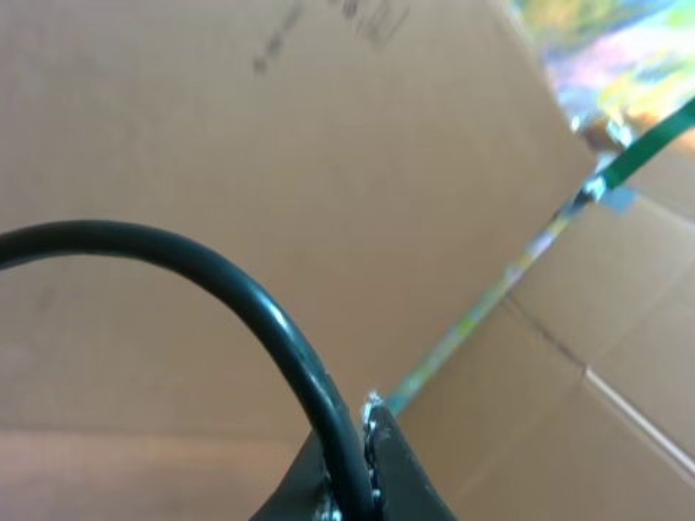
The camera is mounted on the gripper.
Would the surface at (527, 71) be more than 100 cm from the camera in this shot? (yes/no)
no
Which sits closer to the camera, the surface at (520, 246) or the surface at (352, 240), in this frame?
the surface at (352, 240)
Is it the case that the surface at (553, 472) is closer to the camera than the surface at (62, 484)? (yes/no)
no
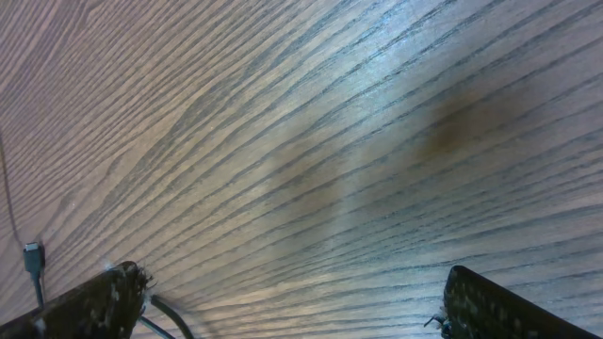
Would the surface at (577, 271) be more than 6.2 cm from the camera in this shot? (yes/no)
yes
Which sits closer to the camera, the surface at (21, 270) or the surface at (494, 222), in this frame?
the surface at (494, 222)
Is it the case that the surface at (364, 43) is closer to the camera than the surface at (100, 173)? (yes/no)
yes
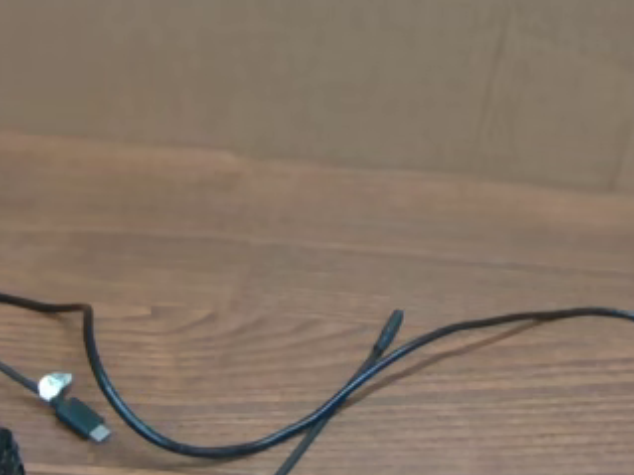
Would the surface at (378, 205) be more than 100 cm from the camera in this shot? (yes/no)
no
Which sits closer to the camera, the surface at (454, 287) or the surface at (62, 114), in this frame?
the surface at (454, 287)
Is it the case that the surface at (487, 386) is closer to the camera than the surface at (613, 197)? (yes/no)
yes
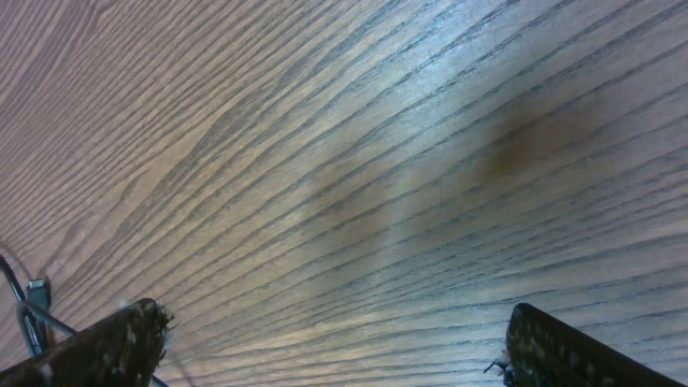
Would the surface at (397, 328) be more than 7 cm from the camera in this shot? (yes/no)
yes
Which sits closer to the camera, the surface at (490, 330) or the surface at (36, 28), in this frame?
the surface at (490, 330)
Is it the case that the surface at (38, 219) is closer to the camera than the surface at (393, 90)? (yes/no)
no
